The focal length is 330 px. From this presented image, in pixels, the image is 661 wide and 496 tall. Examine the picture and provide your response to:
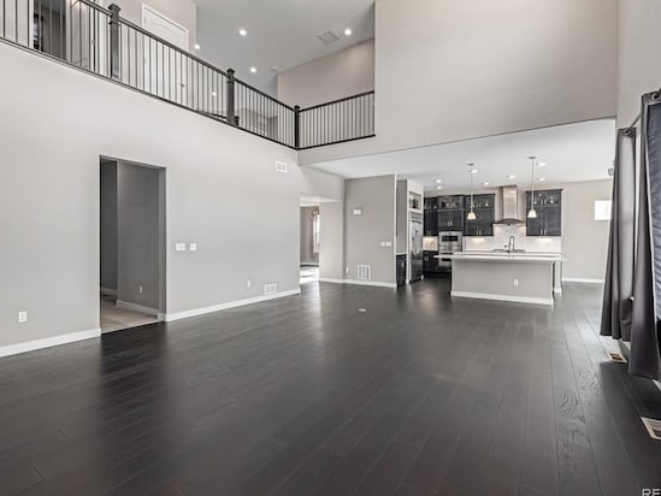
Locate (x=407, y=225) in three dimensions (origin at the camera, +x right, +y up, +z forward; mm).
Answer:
(2159, 621, 9151)

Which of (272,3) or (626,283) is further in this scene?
(272,3)

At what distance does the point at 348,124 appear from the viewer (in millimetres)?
8026

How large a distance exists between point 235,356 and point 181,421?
4.26ft

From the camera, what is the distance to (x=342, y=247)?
30.3ft

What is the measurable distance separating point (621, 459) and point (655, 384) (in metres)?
1.48

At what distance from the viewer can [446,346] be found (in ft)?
12.7

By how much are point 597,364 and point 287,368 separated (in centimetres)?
314

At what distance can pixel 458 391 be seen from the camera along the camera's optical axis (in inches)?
107

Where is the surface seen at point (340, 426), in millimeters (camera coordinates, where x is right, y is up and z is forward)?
(66, -1202, 2208)

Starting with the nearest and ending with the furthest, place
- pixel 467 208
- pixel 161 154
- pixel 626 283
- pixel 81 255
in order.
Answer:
pixel 626 283
pixel 81 255
pixel 161 154
pixel 467 208

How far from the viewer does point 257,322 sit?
5.06 metres

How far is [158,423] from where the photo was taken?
2.26 meters

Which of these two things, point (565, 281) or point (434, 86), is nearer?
point (434, 86)

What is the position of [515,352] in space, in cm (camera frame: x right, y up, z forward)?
(209, -117, 366)

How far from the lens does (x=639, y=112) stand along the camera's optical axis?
10.2ft

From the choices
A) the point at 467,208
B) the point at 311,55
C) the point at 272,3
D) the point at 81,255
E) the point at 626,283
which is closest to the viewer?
the point at 626,283

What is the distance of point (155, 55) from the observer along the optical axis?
230 inches

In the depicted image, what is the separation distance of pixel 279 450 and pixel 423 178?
27.8 feet

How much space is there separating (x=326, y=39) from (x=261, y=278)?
5826 mm

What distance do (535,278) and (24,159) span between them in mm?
8154

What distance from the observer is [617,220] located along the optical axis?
3382mm

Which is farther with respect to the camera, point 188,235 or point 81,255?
point 188,235
